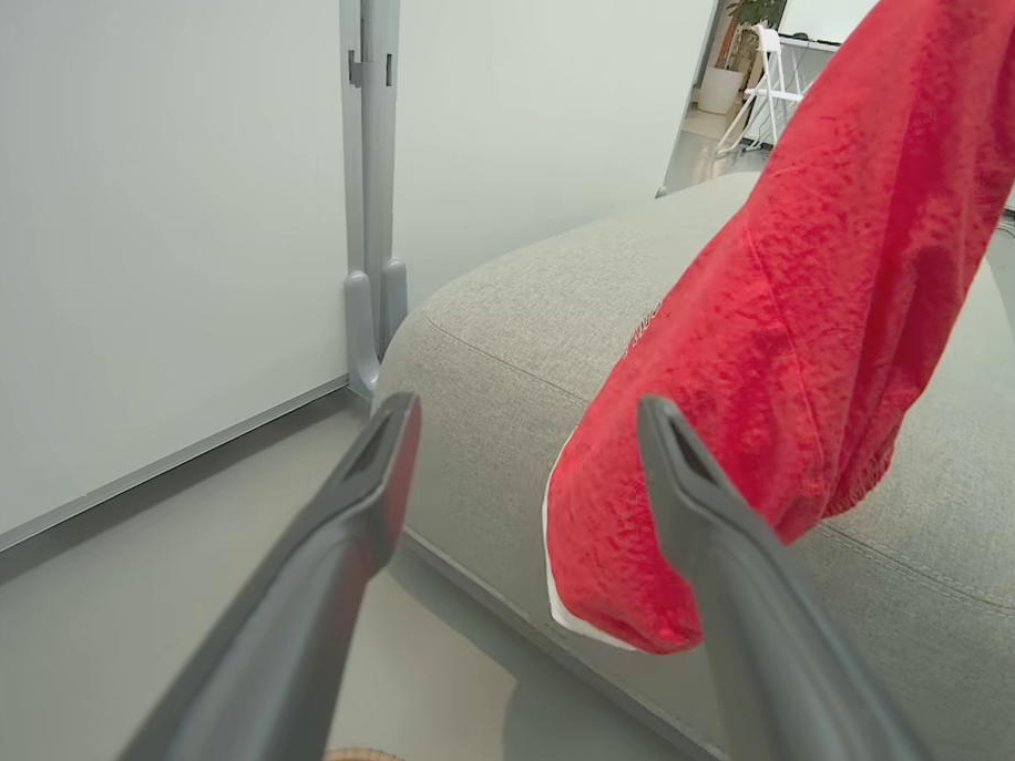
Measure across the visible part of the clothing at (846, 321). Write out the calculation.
True size ≈ 10.1 cm
Endpoints: (716, 236), (929, 376)
Apparent size = √((929 − 716)² + (376 − 236)²) = 255 px
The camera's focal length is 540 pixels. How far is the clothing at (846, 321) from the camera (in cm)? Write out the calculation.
Distance from the camera = focal length × true size ÷ apparent size = 540 × 10.1 ÷ 255 = 21.4 cm
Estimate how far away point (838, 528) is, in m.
0.329
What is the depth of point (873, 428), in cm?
22.0
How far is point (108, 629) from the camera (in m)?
0.518
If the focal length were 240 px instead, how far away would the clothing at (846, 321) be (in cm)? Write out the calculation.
Distance from the camera = focal length × true size ÷ apparent size = 240 × 10.1 ÷ 255 = 9.5 cm
